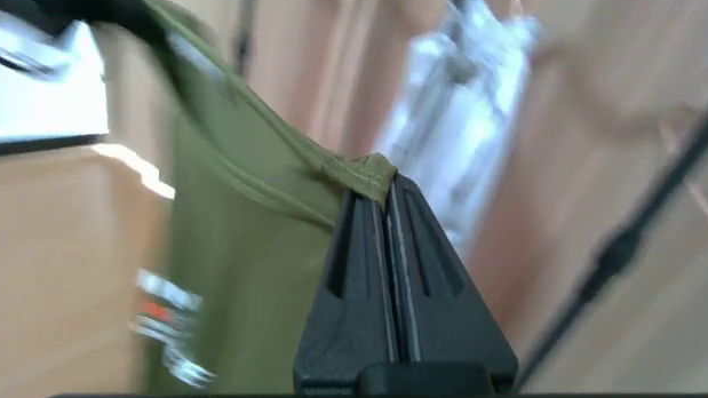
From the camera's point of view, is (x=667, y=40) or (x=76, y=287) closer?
(x=667, y=40)

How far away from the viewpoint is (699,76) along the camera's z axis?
0.430 m

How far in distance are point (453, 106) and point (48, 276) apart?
3.967ft

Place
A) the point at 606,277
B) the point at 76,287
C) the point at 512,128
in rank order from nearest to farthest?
the point at 606,277 < the point at 512,128 < the point at 76,287

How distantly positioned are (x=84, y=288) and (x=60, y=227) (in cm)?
30.2

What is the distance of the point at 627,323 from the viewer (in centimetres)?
55.8

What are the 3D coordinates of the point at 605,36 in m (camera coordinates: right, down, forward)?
(0.317, -0.205, 0.459)

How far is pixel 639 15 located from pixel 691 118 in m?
0.143

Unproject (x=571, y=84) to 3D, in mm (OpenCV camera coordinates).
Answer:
(295, -156, 496)

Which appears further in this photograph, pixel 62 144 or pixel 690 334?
pixel 62 144

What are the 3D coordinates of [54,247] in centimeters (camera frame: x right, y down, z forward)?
(-93.9, 15.3, 114.7)

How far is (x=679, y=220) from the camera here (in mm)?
483

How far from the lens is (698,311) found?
19.84 inches

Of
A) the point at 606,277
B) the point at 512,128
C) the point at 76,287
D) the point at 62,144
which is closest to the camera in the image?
the point at 606,277

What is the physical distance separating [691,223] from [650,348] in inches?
8.20

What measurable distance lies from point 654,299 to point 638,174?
188mm

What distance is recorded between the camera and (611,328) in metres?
0.574

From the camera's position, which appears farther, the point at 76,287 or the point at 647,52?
the point at 76,287

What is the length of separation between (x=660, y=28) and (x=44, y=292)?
144.0 cm

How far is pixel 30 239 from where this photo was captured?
1151 millimetres

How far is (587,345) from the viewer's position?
60.5cm

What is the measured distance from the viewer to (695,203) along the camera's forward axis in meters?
0.470

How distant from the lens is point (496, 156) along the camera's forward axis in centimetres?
57.4
